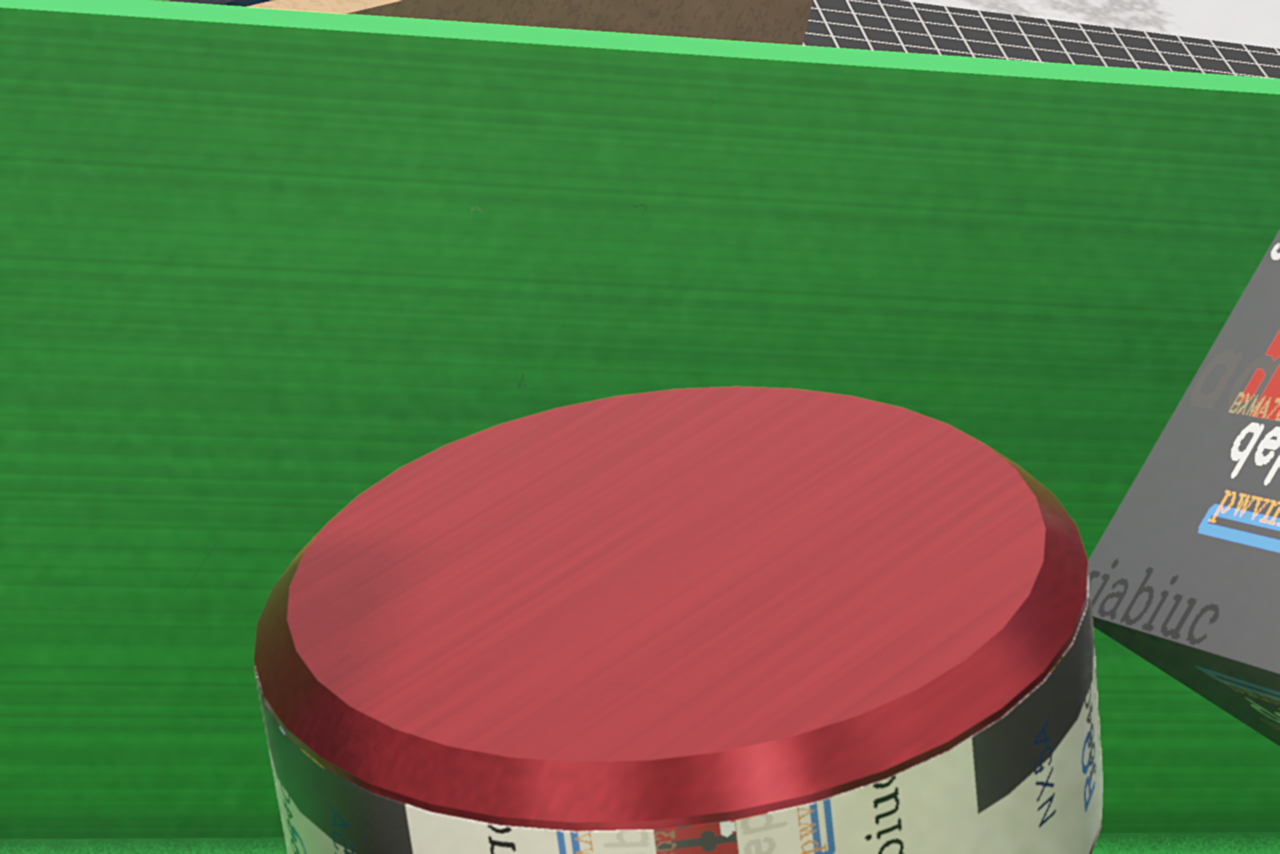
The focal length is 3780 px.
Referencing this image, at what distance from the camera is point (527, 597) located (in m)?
0.378

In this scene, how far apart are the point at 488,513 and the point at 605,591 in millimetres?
23

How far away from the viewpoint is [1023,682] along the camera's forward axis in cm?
36.0

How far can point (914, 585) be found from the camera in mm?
371

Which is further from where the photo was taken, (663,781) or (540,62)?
(540,62)

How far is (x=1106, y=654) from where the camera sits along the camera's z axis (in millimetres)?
533

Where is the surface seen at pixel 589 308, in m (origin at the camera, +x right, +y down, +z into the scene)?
(-0.006, -0.015, 0.482)

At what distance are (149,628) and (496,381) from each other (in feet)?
0.181

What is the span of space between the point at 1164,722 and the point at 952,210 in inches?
3.72

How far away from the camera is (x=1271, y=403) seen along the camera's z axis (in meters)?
0.426

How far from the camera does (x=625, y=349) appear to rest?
0.486 m

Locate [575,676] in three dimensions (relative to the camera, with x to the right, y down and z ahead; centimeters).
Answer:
(-0.6, 2.4, 36.3)

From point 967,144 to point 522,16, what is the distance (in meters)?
0.150

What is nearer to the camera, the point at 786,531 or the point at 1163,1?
the point at 786,531

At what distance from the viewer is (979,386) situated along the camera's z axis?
505 millimetres

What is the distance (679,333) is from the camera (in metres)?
0.488

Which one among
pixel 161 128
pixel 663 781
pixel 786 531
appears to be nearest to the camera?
pixel 663 781

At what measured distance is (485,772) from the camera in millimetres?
352

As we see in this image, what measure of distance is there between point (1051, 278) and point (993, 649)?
0.147 meters

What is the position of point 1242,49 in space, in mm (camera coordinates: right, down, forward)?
(140, -88, 877)

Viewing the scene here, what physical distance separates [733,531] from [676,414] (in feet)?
0.094

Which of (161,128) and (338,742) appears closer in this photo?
(338,742)

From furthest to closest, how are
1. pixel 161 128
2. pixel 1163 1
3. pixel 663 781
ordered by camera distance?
1. pixel 1163 1
2. pixel 161 128
3. pixel 663 781
